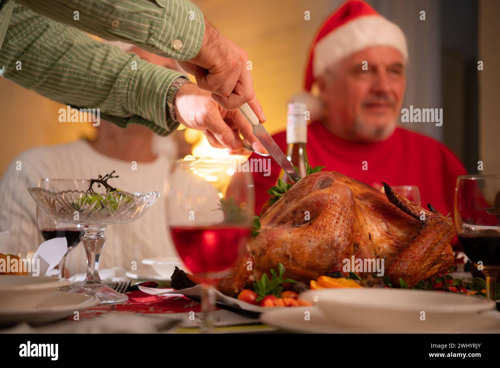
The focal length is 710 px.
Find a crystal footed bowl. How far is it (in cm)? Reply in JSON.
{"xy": [93, 206], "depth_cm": 110.6}
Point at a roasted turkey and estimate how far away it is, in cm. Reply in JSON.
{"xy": [345, 234], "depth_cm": 106.0}
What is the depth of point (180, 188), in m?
0.779
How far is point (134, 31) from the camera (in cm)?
109.2
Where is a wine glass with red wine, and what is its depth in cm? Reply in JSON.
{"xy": [210, 220], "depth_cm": 77.3}
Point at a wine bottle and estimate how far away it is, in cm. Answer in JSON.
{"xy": [296, 139], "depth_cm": 162.7}
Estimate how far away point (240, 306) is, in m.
0.922
